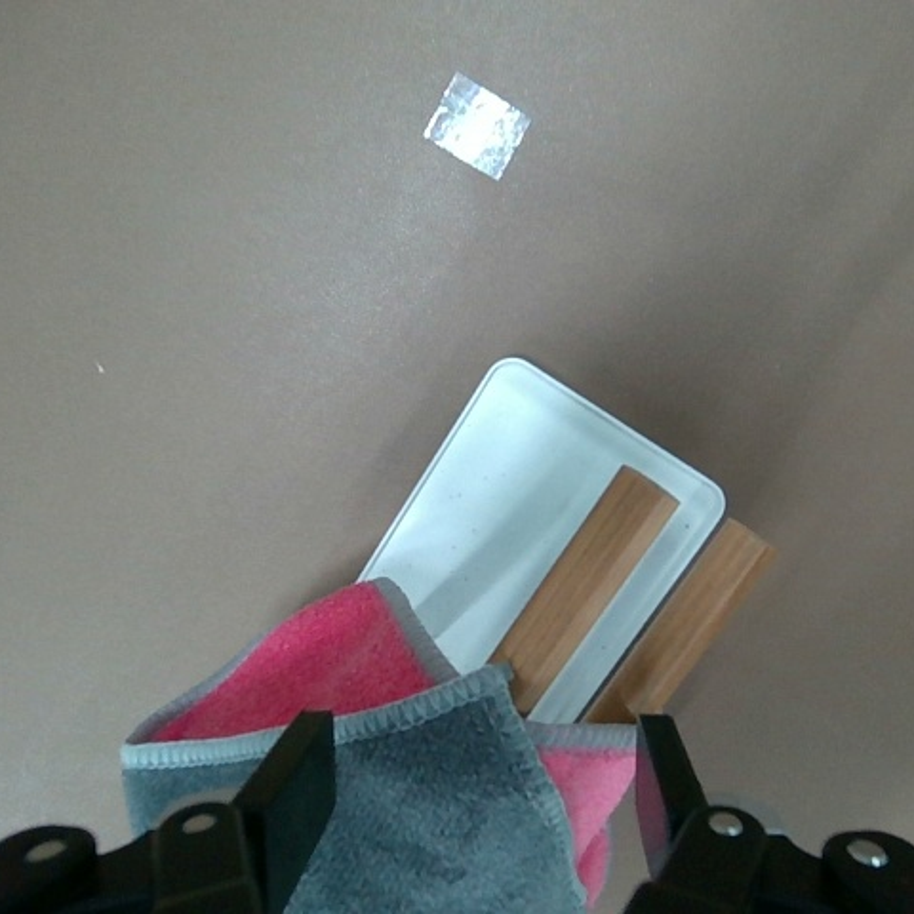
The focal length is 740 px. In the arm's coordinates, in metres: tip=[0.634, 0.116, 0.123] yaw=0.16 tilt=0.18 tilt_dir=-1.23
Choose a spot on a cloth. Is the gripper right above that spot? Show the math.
Cloth: at (421, 810)
Going straight down, the gripper lands at: (485, 744)
Offset right in the picture: about -0.016 m
Offset up in the picture: about -0.016 m
Picture right, in the arm's axes = (cos(yaw), sin(yaw)) = (cos(0.16), sin(0.16)) = (0.987, 0.159)
Picture up, in the arm's axes = (-sin(yaw), cos(yaw)) = (-0.159, 0.987)
Move = offset right * picture right + offset up * picture up = -0.016 * (0.987, 0.159) + (-0.016) * (-0.159, 0.987) = (-0.013, -0.018) m
New position = tip + move = (0.634, 0.116) + (-0.013, -0.018) = (0.621, 0.098) m
Distance to move = sqrt((-0.013)^2 + (-0.018)^2) = 0.022 m
Lined up (within 0.02 m)? 0.022 >= 0.02, so no
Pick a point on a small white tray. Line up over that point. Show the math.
Small white tray: at (516, 478)
Going straight down, the gripper lands at: (485, 744)
Offset right in the picture: about 0.009 m
Offset up in the picture: about 0.025 m
Picture right, in the arm's axes = (cos(yaw), sin(yaw)) = (cos(0.16), sin(0.16)) = (0.987, 0.159)
Picture up, in the arm's axes = (-sin(yaw), cos(yaw)) = (-0.159, 0.987)
Move = offset right * picture right + offset up * picture up = 0.009 * (0.987, 0.159) + 0.025 * (-0.159, 0.987) = (0.005, 0.026) m
New position = tip + move = (0.634, 0.116) + (0.005, 0.026) = (0.639, 0.142) m
Distance to move = sqrt(0.005^2 + 0.026^2) = 0.026 m
Lined up already (within 0.02 m)? 0.026 >= 0.02, so no
